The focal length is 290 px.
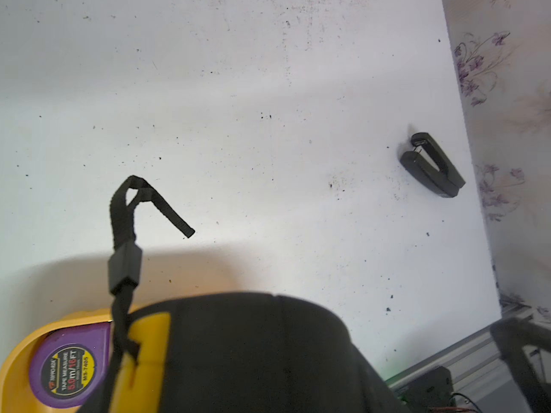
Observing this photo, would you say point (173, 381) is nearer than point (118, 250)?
Yes

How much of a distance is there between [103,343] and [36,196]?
153mm

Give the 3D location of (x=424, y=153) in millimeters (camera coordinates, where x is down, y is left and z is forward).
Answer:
(-77, -223, 461)

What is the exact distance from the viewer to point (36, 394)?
23.8cm

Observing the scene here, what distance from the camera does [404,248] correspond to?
459mm

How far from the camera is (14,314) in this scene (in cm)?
25.9

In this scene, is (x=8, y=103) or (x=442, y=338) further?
(x=442, y=338)

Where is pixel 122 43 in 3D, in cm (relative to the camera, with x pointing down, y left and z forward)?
(-17.0, 17.2, 29.8)

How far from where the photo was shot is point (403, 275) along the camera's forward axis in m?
0.46

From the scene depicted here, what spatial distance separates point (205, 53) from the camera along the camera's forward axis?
33.7cm

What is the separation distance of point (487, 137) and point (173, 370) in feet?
2.19

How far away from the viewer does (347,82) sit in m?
0.42

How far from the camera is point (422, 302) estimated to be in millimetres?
472

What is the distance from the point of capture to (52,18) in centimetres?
27.1

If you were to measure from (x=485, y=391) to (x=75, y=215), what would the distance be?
663 millimetres

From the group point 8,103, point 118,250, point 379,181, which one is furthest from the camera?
point 379,181

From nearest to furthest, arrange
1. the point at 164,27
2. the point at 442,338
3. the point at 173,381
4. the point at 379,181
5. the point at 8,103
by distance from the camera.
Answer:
the point at 173,381, the point at 8,103, the point at 164,27, the point at 379,181, the point at 442,338

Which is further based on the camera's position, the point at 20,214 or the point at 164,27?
the point at 164,27

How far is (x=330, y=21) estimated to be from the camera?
1.342ft

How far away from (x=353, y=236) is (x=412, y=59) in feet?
0.93

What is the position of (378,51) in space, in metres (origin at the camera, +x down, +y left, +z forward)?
(-0.219, -0.153, 0.444)

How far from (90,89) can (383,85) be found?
0.40 meters

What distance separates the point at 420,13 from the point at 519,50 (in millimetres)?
171
